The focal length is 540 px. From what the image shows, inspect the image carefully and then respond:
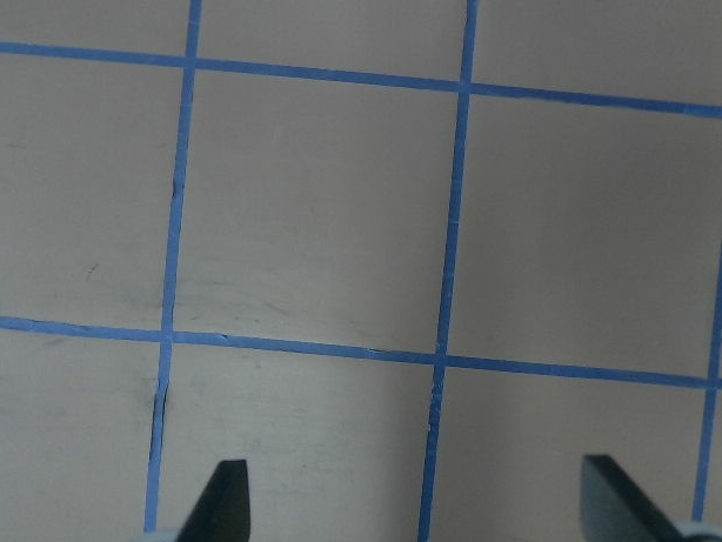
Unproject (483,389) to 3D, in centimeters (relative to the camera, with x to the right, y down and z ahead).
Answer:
(10.8, 10.4, 47.5)

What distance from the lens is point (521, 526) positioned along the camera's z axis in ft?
1.56

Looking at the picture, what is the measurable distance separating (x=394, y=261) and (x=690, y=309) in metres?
0.26

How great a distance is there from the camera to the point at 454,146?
0.47 metres

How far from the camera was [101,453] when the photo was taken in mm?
481

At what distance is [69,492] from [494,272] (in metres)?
0.42

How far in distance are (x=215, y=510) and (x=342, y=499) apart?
1.275ft

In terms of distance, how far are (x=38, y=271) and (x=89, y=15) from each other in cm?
22.7

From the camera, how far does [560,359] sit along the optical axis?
0.47m

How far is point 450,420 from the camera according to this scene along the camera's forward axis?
0.48 meters

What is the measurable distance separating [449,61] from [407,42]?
0.132ft

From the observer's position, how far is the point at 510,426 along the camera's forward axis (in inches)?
18.70

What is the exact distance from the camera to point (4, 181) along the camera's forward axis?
0.48 metres

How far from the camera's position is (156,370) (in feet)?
1.57

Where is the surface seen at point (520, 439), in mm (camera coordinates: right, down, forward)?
(140, 148, 475)

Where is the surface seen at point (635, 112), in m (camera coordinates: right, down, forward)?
(0.239, -0.138, 0.470)

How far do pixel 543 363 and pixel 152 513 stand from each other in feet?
1.21

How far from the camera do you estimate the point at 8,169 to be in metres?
0.48
